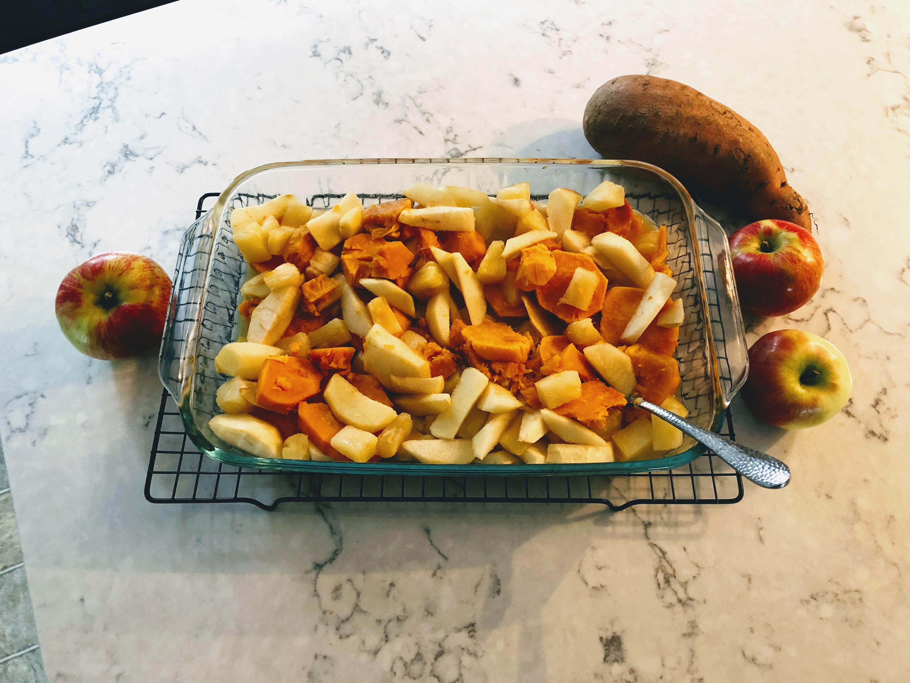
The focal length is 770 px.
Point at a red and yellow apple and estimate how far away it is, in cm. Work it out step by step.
Position in the image: (114, 305)
Endpoints: (60, 326), (170, 283)
Apparent size = sqrt((170 - 60)**2 + (326 - 283)**2) = 118 px
True size ~ 8.3 cm
Distance from the camera = focal length * true size / apparent size = 770 * 8.3 / 118 = 54.2 cm
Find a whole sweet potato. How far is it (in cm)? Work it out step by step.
Position in the image: (692, 145)
Endpoints: (595, 94), (808, 209)
Apparent size = sqrt((808 - 595)**2 + (209 - 94)**2) = 242 px
True size ~ 18.5 cm
Distance from the camera = focal length * true size / apparent size = 770 * 18.5 / 242 = 58.9 cm
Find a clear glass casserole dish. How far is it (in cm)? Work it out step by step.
Position in the image: (390, 177)
Endpoints: (172, 295), (732, 286)
Apparent size = sqrt((732 - 172)**2 + (295 - 286)**2) = 560 px
True size ~ 38.8 cm
Distance from the camera = focal length * true size / apparent size = 770 * 38.8 / 560 = 53.3 cm
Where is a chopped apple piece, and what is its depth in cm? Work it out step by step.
Position in the image: (356, 406)
Endpoints: (326, 387), (388, 425)
Apparent size = sqrt((388 - 326)**2 + (425 - 387)**2) = 73 px
True size ~ 4.5 cm
Distance from the camera = focal length * true size / apparent size = 770 * 4.5 / 73 = 47.5 cm
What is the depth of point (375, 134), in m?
0.660
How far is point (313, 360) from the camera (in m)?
0.491
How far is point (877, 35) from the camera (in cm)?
71.5
